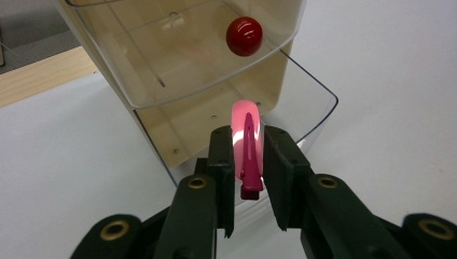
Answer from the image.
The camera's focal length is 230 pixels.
(1) Planning a pinch grasp on the shiny red knob: how wide is it? [centimetres]
Solution: 1.6 cm
(2) How much distance separates the camera from the shiny red knob? [centimetres]
Solution: 10.5 cm
